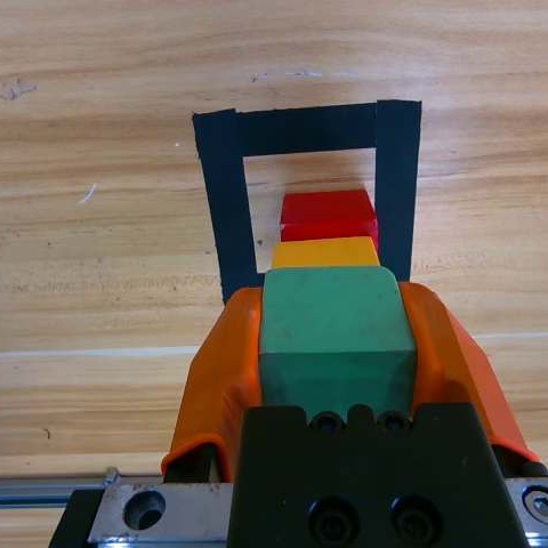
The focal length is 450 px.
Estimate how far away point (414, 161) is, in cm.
21.1
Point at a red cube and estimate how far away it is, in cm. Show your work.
Location: (327, 215)
Opposite edges: (281, 220), (376, 220)
Apparent size = 376 - 281 = 95 px
Actual size ≈ 3.9 cm
Distance = focal length · actual size / apparent size = 450 · 3.9 / 95 = 18.5 cm
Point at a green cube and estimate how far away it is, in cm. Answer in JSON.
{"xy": [337, 324], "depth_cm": 11.7}
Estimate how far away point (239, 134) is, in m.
0.206
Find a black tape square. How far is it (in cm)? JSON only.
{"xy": [225, 206], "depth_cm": 22.3}
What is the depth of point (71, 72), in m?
0.194
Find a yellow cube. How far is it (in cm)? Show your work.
Location: (324, 251)
Opposite edges: (274, 253), (375, 251)
Apparent size = √((375 - 274)² + (253 - 251)²) = 101 px
Actual size ≈ 3.7 cm
Distance = focal length · actual size / apparent size = 450 · 3.7 / 101 = 16.5 cm
